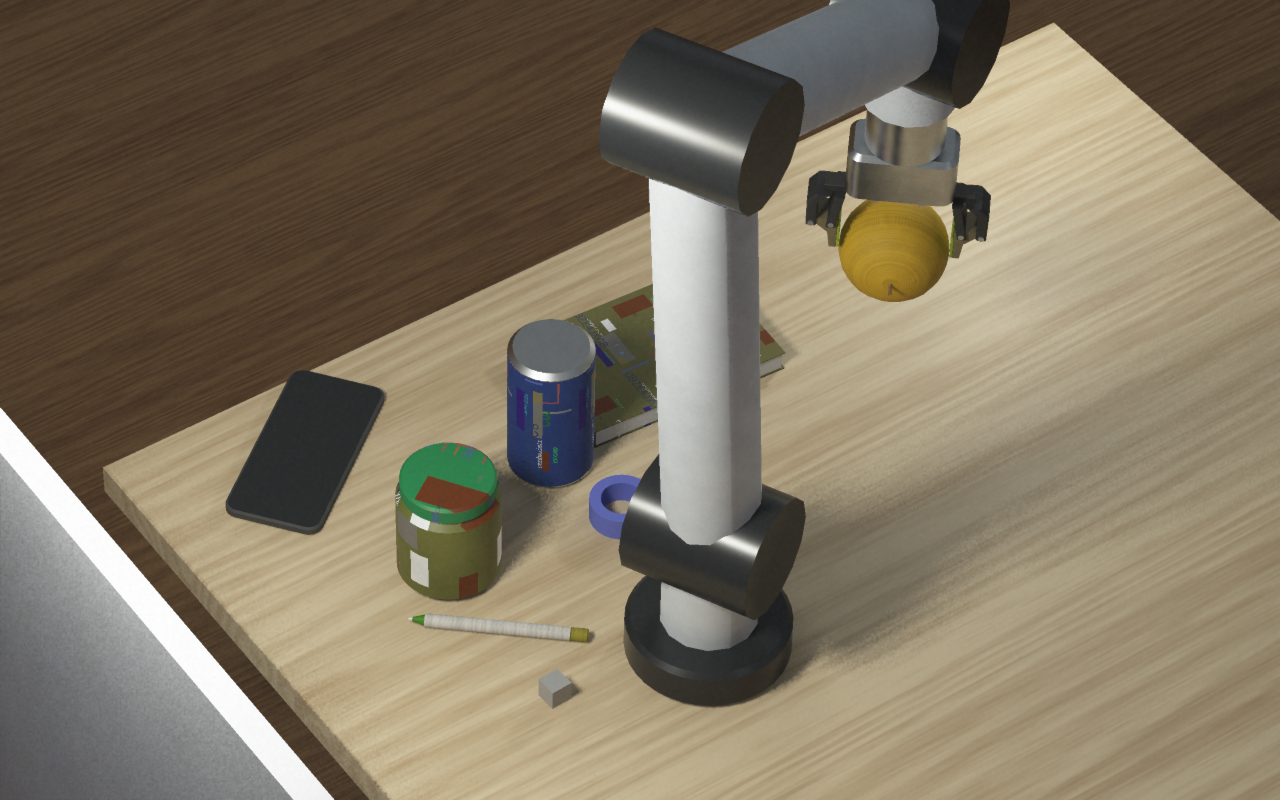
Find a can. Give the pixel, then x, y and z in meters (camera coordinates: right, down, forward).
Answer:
[550, 402], at (-0.067, 0.002, 3.727)

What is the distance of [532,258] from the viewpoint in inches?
196.72

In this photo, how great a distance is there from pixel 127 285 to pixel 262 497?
1219 mm

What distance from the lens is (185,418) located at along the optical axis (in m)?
4.83

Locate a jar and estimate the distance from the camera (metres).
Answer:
(448,521), 3.652 metres

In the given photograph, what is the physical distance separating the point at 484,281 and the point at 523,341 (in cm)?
124.1

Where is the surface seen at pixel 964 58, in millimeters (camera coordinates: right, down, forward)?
(229, -241, 3532)

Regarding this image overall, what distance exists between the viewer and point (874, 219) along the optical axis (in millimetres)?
3723

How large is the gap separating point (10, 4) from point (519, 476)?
163.2cm

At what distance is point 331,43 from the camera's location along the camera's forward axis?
5219mm

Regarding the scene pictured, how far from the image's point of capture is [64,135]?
16.769 ft

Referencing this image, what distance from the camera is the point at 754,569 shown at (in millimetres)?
3550

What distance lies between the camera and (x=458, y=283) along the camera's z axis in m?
4.97

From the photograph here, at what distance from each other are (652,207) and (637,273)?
25.51 inches

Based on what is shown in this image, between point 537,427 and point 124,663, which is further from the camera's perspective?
point 537,427

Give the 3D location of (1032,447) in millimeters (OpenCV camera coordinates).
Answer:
(301, 36, 3838)

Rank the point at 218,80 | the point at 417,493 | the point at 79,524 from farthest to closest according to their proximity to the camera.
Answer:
the point at 218,80 > the point at 417,493 > the point at 79,524

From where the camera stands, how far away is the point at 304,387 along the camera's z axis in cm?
385.7

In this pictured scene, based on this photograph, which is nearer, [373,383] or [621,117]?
[621,117]
